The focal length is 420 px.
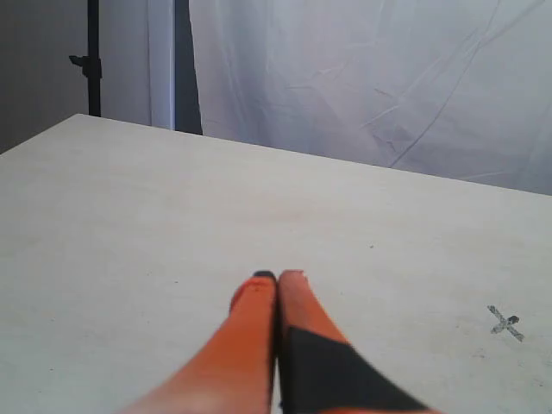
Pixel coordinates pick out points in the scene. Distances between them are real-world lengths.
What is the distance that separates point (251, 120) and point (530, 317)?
61.6 centimetres

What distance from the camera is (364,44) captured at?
2.529 ft

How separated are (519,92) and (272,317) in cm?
83.3

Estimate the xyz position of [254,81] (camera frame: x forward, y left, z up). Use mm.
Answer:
(849, 41, 212)

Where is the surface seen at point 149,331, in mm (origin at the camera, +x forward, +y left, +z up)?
(356, 104, -120)

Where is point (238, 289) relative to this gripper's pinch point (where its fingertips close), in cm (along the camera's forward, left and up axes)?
(29.3, 3.7, -6.7)

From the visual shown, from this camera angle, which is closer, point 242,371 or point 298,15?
point 242,371

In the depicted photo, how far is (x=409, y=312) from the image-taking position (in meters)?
0.42

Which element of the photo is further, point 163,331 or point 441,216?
point 441,216

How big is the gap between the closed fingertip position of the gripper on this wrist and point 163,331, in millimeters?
271

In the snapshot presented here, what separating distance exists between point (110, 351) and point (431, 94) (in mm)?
694

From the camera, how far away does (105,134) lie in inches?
27.24

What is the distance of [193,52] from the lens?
2.819 feet

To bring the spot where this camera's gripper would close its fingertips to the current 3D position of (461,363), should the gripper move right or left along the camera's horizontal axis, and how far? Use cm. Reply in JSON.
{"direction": "right", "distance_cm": 15.9}

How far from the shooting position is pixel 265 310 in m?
0.09

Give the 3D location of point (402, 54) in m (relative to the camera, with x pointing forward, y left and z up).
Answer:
(0.770, -0.230, 0.240)

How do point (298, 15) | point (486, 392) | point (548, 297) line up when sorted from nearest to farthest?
point (486, 392)
point (548, 297)
point (298, 15)

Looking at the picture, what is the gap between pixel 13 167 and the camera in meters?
0.56

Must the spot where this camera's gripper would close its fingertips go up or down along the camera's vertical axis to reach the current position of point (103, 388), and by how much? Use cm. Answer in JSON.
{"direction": "down", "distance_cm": 11.2}

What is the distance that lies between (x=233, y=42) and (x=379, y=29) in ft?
0.90

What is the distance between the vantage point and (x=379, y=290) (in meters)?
0.44

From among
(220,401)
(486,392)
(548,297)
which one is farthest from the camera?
(548,297)

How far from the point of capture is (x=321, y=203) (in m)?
0.58

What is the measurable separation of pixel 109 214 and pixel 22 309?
0.511ft

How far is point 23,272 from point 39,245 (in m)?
0.04

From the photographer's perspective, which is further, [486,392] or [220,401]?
[486,392]

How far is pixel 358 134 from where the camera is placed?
0.85m
